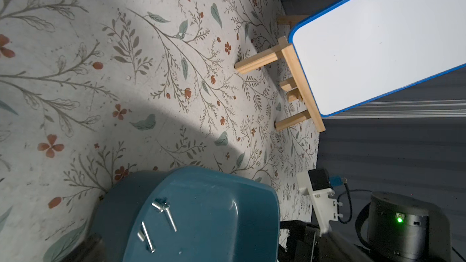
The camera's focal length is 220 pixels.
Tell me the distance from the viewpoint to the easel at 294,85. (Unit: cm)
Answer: ~35.9 cm
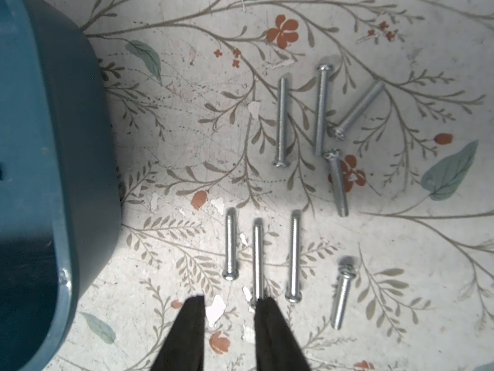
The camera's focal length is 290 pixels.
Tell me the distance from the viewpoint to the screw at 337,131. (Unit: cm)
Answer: ~14.3 cm
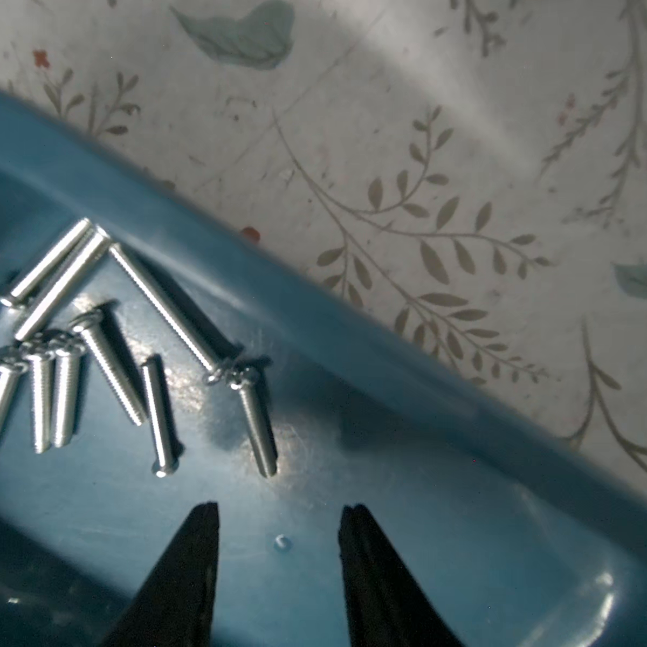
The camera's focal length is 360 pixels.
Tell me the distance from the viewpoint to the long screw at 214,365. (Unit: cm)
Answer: ~10.4 cm
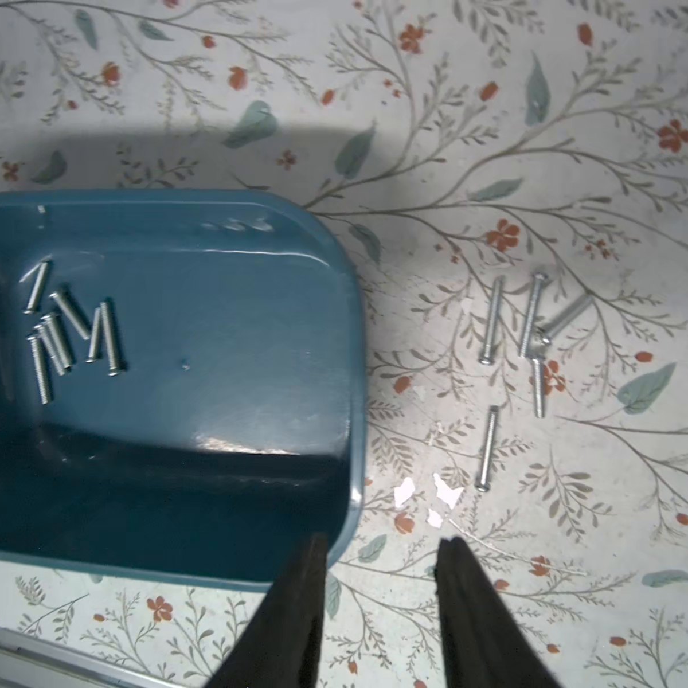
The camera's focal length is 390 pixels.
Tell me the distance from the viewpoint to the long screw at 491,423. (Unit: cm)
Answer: ~21.7 cm
